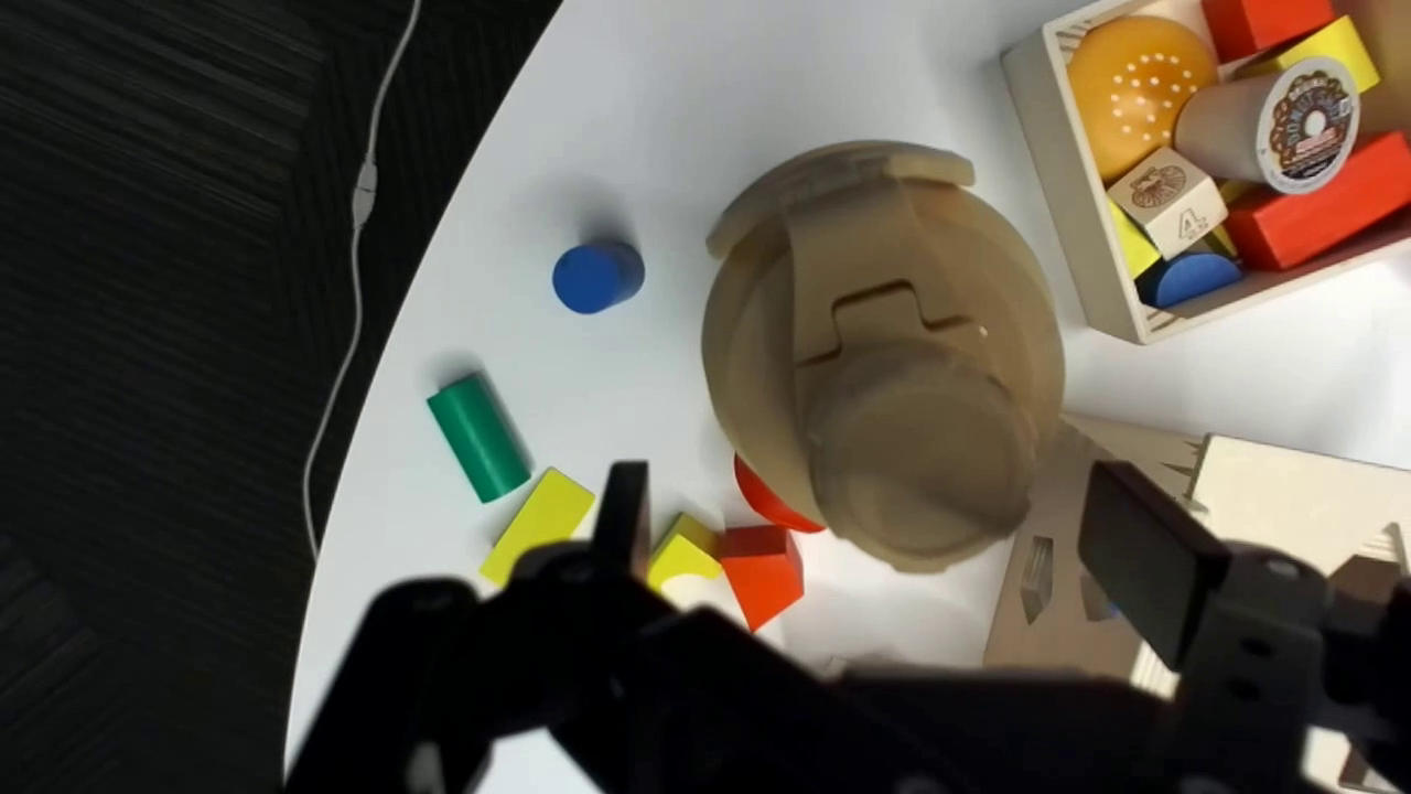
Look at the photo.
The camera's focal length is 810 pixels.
In the real world, how wide is the pale cube seen at 1172,201?
1. 4.1 cm 2. 2.9 cm
1. 4.1 cm
The shape sorter seen at 1291,485 or the pale cube seen at 1172,201: which one is nearer the camera?
1. the shape sorter 2. the pale cube
1. the shape sorter
I'd like the distance from the camera to the coffee pod seen at 1268,127.
1. 62.1 cm 2. 125.8 cm 3. 254.8 cm 4. 30.7 cm
4. 30.7 cm
What's the z-distance of the blue cylinder seen at 594,276 from the camera?
1. 34.5 cm 2. 72.6 cm 3. 152.8 cm
1. 34.5 cm
Now determine: the cap seen at 921,457 or the open wooden box seen at 1084,182, which is farther from the camera?
1. the open wooden box 2. the cap
1. the open wooden box
